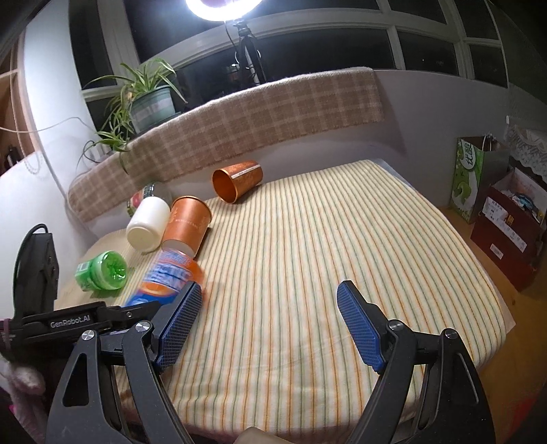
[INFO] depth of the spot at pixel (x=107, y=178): 0.432 m.
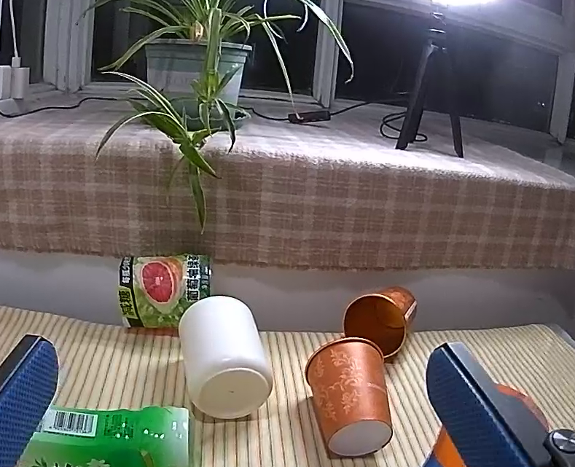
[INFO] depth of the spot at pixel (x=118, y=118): 0.603 m.
